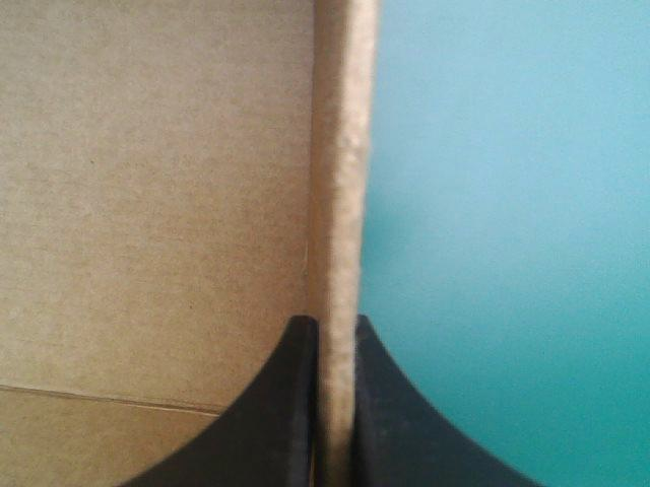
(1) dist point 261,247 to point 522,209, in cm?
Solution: ~11.5 centimetres
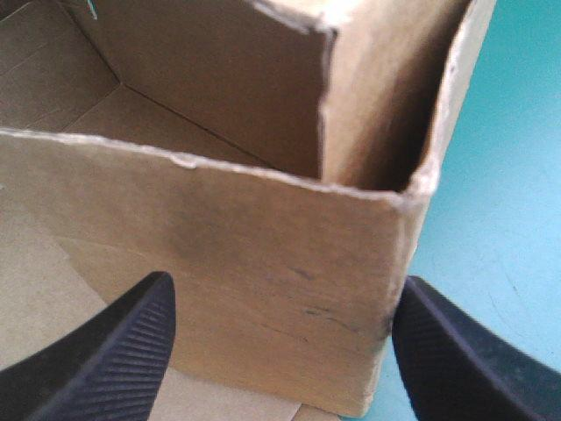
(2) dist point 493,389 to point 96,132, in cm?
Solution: ~30.8 centimetres
